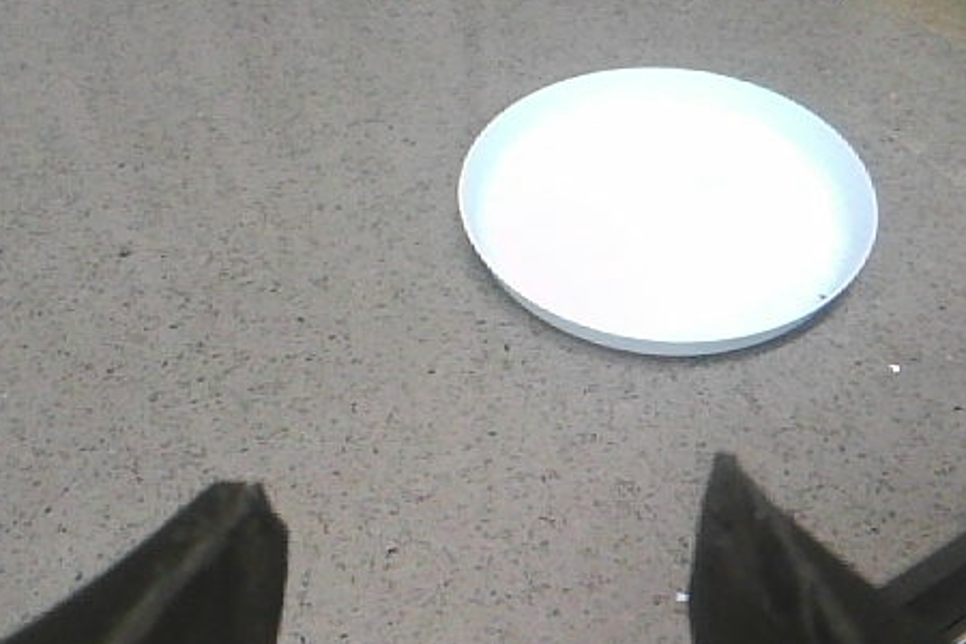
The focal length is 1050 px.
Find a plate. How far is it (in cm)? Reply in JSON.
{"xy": [662, 209], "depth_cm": 47.9}
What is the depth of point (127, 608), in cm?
8.7
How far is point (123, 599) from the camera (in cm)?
8.8
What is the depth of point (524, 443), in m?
0.40
